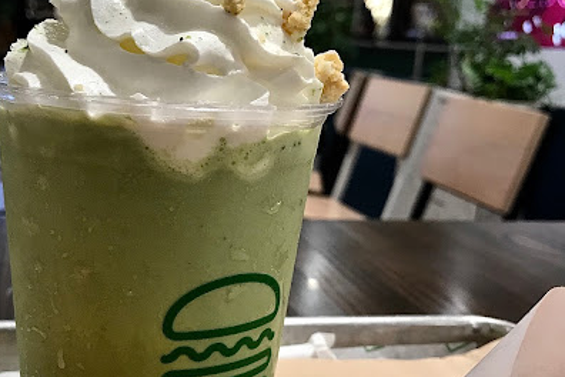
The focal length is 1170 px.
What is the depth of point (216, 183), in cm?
31.1
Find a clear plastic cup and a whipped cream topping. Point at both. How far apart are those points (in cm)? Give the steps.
Clear plastic cup: pixel (150, 266), depth ≈ 31.4 cm
Whipped cream topping: pixel (174, 17), depth ≈ 32.0 cm
Gap across the image ≈ 6.8 cm
Depth gap = 32.0 - 31.4 = 0.6 cm
Distance = sqrt(gap across the image^2 + depth gap^2) = sqrt(6.8^2 + 0.6^2) = 6.8 cm
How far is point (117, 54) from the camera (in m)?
0.315
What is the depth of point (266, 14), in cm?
33.1
